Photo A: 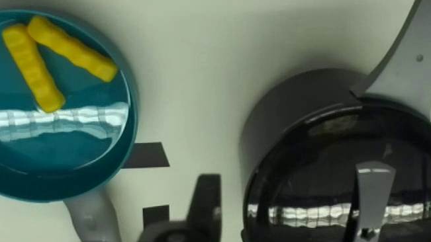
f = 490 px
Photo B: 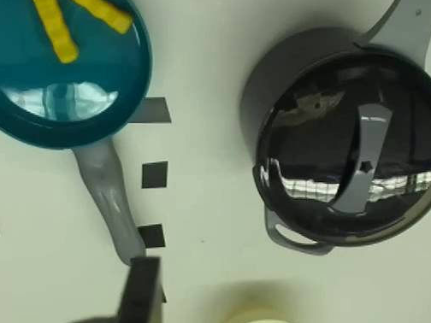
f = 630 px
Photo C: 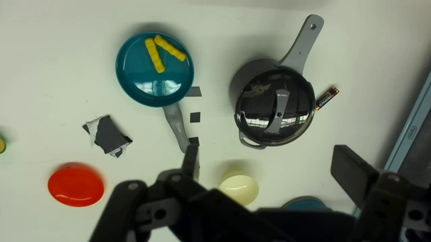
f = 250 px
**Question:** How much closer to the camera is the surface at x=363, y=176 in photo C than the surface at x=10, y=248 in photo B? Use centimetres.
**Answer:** 32.4 centimeters

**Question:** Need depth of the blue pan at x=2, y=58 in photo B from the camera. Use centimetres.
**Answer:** 39.0 centimeters

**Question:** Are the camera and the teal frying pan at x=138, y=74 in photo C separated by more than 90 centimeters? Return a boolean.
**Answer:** False

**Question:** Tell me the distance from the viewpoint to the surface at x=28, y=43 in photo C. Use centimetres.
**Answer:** 35.2 centimeters

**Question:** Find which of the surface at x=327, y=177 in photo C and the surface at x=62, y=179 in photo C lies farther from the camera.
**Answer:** The surface at x=327, y=177 in photo C

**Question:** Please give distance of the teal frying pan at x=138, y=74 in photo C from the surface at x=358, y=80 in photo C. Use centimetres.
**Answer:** 37.5 centimeters

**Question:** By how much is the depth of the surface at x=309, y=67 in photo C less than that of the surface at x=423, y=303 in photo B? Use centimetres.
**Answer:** 10.6 centimeters

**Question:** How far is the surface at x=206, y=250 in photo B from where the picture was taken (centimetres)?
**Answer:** 47.1 centimeters

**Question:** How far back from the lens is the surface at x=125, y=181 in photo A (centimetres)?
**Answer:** 32.2 centimeters

